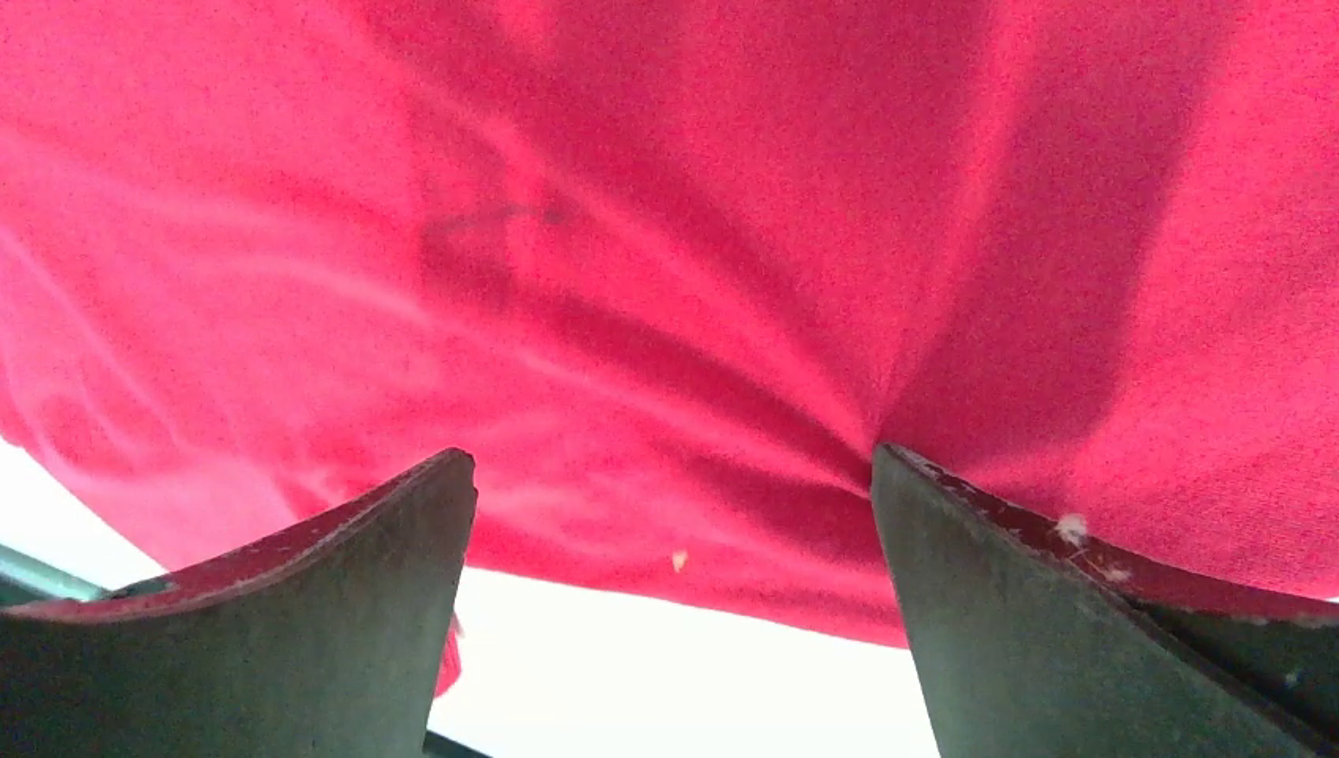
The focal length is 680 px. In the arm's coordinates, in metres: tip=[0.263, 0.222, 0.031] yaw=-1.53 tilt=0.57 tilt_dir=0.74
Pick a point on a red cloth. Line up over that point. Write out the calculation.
Red cloth: pixel (657, 248)
Spot straight below the gripper: (695, 430)
Offset right in the image: about -0.009 m
Offset up in the image: about 0.042 m
Image right, in the arm's axes = (cos(yaw), sin(yaw)) = (cos(-1.53), sin(-1.53)) = (0.041, -0.999)
Image up, in the arm's axes = (-sin(yaw), cos(yaw)) = (0.999, 0.041)
Move = offset right * image right + offset up * image up = -0.009 * (0.041, -0.999) + 0.042 * (0.999, 0.041) = (0.042, 0.011) m
New position = tip + move = (0.263, 0.222) + (0.042, 0.011) = (0.305, 0.233) m
Distance to move = sqrt(0.042^2 + 0.011^2) = 0.043 m
Lined up to begin with (within 0.02 m)? 0.043 >= 0.02, so no
